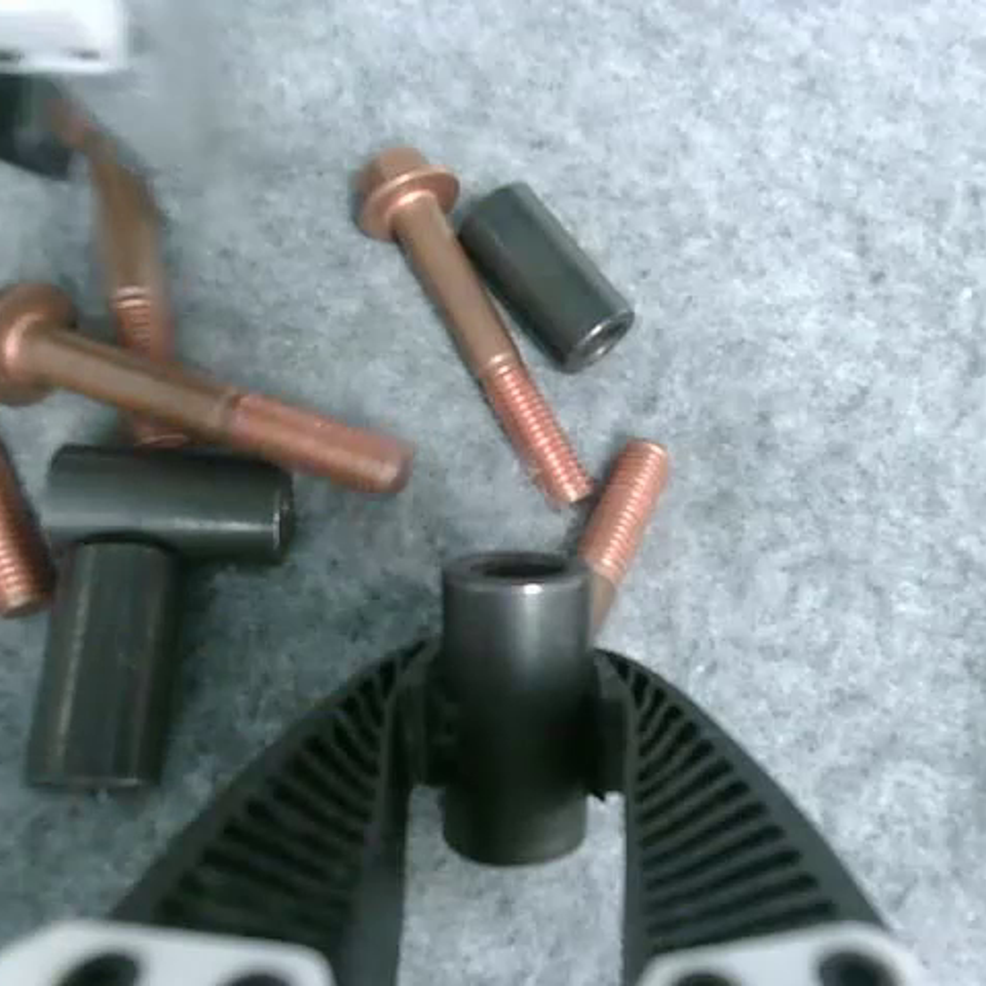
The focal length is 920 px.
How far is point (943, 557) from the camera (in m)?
0.18
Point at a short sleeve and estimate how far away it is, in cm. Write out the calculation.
Pixel: (545, 274)
Opposite edges: (474, 198), (606, 352)
Size in pixels = sqrt((606 - 474)^2 + (352 - 198)^2) = 203 px
Real size: about 3.7 cm
Depth = focal length * real size / size in pixels = 920 * 3.7 / 203 = 16.8 cm
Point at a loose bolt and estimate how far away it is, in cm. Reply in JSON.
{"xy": [473, 331], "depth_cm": 16.7}
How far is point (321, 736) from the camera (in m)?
0.10
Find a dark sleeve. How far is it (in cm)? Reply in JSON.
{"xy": [514, 719], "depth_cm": 11.2}
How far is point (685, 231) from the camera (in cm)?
19.4
